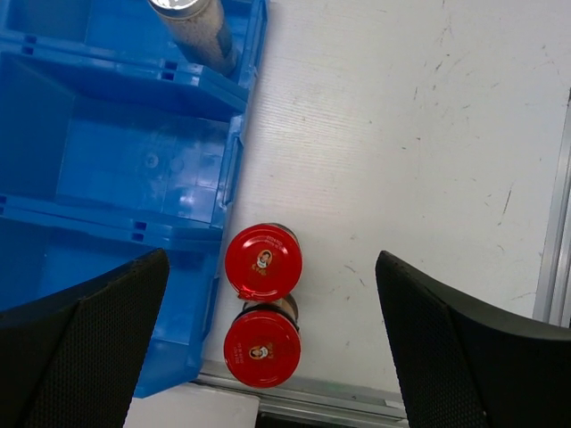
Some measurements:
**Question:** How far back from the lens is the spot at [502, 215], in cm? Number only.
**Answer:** 42.3

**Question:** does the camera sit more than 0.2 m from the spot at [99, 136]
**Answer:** Yep

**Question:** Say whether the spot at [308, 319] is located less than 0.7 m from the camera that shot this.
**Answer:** Yep

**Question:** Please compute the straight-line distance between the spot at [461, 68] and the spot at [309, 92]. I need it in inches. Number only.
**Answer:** 7.5

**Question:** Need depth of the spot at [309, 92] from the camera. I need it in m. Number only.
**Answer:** 0.428

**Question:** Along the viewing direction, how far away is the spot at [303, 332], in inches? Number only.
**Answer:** 16.8

